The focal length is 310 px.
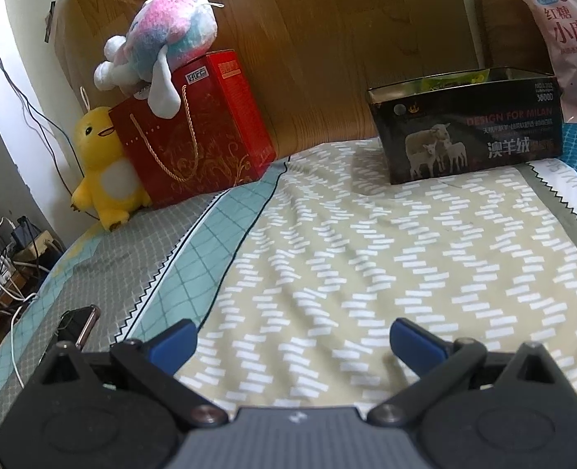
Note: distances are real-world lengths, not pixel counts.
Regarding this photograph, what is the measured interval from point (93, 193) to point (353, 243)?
0.495 metres

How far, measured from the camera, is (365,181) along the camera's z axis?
0.298m

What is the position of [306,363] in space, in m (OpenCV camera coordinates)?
(0.009, 0.068, 0.152)

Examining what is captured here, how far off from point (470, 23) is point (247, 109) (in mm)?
360

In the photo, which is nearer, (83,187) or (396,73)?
(396,73)

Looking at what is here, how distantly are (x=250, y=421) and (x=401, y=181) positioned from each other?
0.852 feet

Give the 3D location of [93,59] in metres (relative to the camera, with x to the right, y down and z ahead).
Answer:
(-0.403, -0.364, 0.461)

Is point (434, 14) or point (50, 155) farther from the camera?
point (50, 155)

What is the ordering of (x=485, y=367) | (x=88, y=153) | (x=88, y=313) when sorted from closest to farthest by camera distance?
1. (x=485, y=367)
2. (x=88, y=313)
3. (x=88, y=153)

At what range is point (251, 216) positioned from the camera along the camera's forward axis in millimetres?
316

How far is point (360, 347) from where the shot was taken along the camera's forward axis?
149 millimetres

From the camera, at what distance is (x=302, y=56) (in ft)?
1.370

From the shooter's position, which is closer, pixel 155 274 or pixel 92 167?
pixel 155 274

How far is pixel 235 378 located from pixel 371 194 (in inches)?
7.75

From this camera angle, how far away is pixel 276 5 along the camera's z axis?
0.372m

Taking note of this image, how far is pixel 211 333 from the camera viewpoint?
195 mm

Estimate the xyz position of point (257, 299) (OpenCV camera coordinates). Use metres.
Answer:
(-0.021, 0.045, 0.207)

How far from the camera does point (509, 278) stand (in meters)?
0.143

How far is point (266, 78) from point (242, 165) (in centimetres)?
16.0

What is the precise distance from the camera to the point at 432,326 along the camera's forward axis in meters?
0.142

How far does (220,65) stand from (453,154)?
322mm

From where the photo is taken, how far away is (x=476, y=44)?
0.317m

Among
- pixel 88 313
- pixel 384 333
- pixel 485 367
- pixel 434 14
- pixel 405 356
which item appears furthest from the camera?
pixel 434 14
